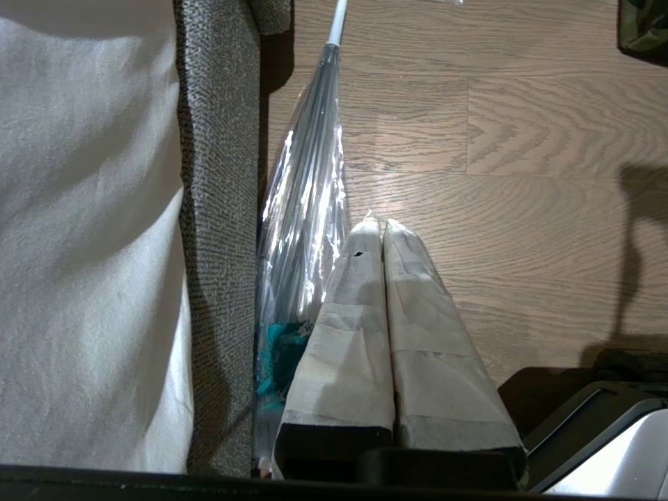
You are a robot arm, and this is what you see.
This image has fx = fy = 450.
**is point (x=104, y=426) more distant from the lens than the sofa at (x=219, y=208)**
No.

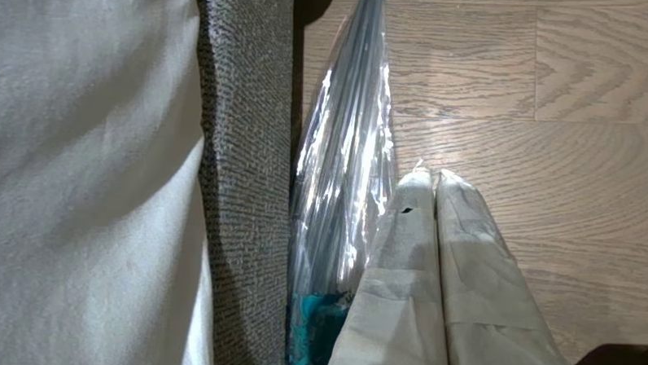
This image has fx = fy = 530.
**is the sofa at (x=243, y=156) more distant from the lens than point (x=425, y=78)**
No.

